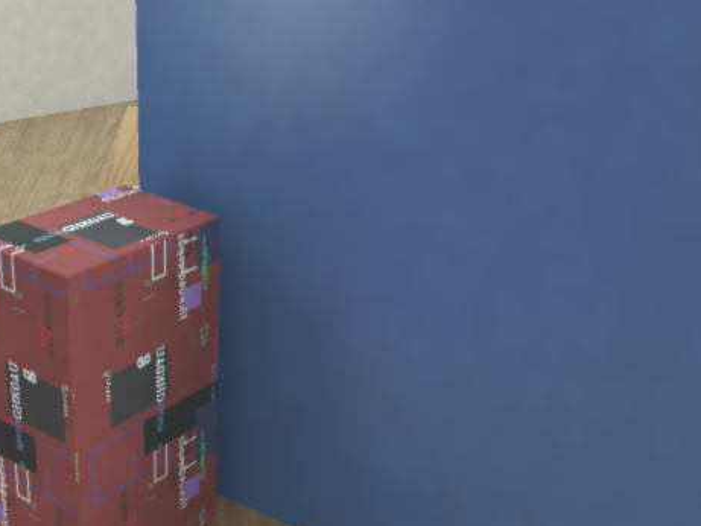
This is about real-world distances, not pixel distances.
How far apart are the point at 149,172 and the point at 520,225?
0.197m

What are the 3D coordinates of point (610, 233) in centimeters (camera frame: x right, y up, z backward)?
(10.2, 1.2, -42.8)

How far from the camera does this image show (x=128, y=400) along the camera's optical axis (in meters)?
0.486

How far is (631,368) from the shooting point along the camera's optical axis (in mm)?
442

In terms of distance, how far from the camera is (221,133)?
51.4 cm

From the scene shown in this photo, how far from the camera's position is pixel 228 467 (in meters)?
0.583

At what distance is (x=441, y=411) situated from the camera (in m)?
0.498

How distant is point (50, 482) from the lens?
0.484 m

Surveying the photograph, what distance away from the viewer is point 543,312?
45.5cm

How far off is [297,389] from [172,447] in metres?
0.066

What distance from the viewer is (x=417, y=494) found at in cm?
52.1

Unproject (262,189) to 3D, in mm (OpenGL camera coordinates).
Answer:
(-41, 34, -511)

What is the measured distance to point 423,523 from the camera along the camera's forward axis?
525mm

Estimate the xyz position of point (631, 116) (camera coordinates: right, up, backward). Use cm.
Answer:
(10.5, 5.5, -41.0)

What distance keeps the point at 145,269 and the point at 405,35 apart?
14.8 cm
